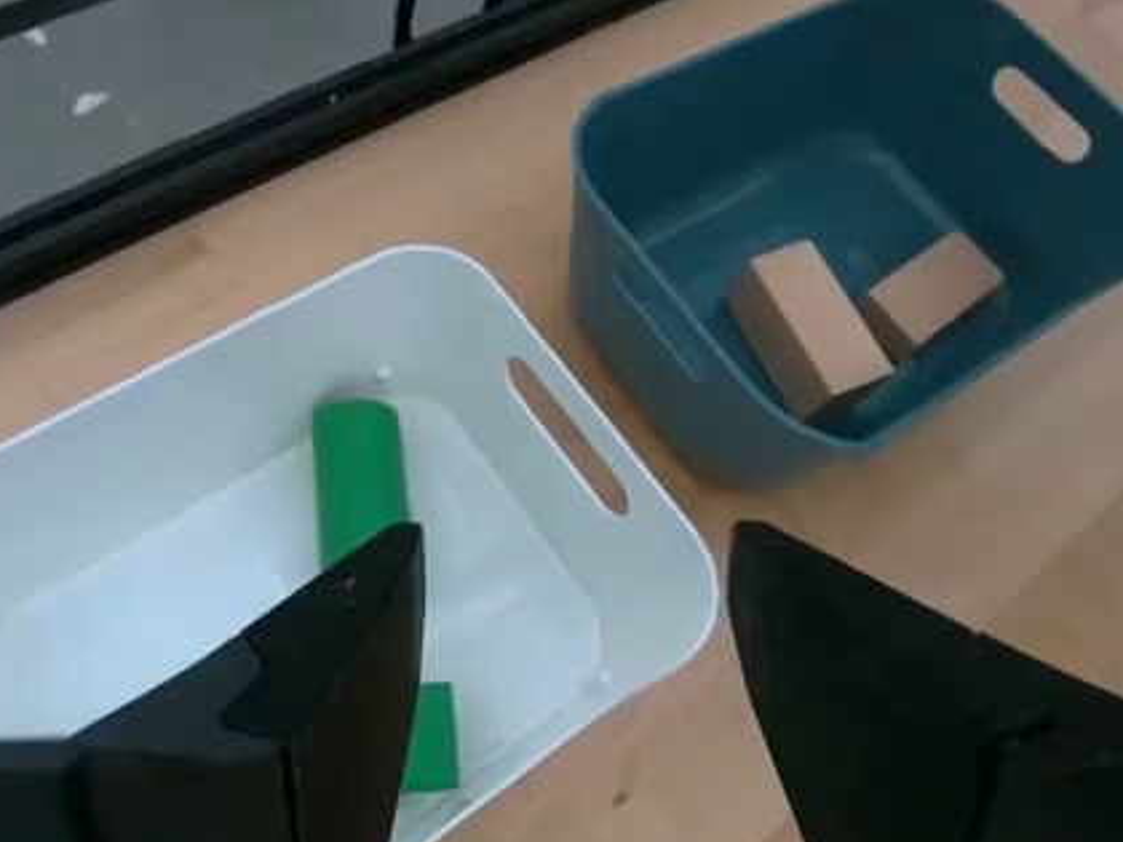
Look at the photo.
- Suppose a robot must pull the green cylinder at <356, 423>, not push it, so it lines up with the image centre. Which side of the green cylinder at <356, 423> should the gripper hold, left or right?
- right
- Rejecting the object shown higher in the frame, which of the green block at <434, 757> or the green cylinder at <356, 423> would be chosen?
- the green block
